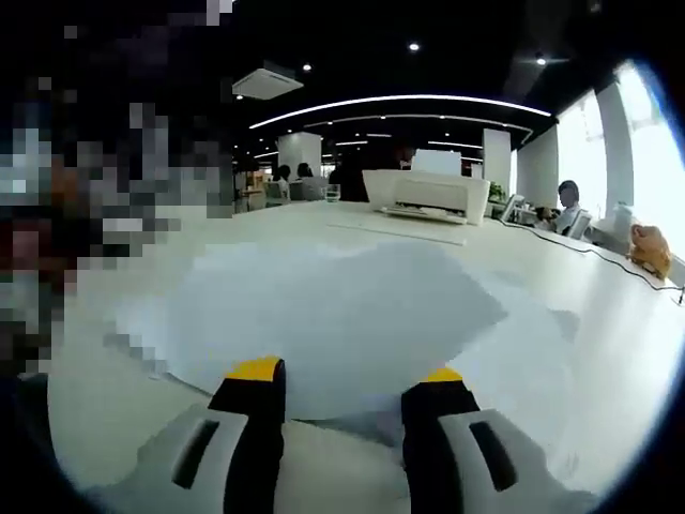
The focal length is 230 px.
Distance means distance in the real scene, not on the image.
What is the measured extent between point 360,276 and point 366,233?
0.21 meters

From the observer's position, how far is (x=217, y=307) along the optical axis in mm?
176

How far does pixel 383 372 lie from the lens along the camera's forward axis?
11.8 centimetres

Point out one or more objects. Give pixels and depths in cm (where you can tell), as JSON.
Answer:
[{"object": "papers", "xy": [331, 316], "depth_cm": 17.5}, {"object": "table", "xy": [578, 352]}]

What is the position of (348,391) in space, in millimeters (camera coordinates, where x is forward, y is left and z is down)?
(105, -3, 69)

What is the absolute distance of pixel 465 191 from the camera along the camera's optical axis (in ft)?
1.96

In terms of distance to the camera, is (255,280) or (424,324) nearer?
(424,324)

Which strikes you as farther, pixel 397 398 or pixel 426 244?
pixel 426 244

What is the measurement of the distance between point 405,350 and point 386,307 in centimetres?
5.6

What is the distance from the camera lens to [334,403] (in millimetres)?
97

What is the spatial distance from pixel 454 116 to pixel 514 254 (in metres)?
5.18

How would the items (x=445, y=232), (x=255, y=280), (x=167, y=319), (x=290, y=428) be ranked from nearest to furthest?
(x=290, y=428), (x=167, y=319), (x=255, y=280), (x=445, y=232)

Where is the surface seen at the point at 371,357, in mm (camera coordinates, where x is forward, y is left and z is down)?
(131, -18, 60)

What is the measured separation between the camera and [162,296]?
185 millimetres

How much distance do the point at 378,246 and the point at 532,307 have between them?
0.25 m

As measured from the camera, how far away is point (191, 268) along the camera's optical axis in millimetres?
263

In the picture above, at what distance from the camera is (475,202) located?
23.20 inches

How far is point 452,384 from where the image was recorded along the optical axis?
76 millimetres
